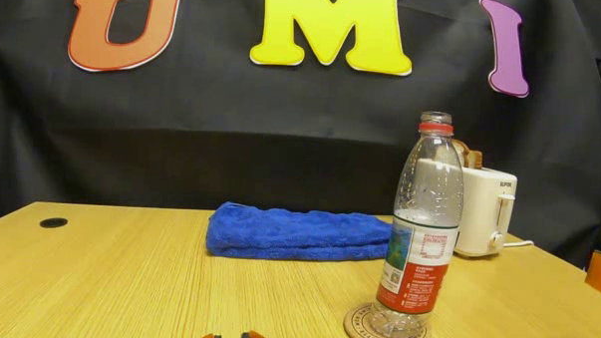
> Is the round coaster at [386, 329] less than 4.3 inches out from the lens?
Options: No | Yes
No
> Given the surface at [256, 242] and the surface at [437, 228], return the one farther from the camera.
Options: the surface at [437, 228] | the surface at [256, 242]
the surface at [256, 242]
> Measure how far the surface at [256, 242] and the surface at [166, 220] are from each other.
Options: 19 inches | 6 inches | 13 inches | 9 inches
9 inches
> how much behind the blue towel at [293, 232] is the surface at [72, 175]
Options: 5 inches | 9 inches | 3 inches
5 inches
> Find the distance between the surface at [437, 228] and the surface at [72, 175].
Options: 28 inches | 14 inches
28 inches
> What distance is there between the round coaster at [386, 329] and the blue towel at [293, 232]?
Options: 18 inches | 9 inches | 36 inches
9 inches
